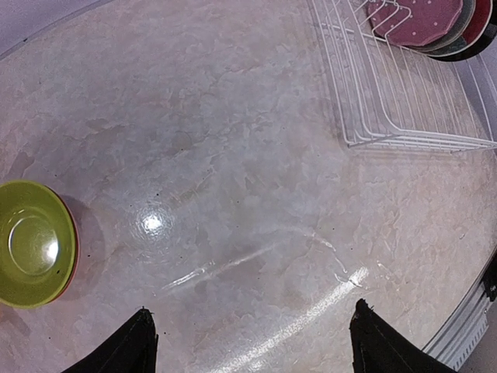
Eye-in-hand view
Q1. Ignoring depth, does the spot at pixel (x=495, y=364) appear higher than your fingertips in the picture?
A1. No

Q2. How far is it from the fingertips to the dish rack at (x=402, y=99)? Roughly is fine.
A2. Roughly 434 mm

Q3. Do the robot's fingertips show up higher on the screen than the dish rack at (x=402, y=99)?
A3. No

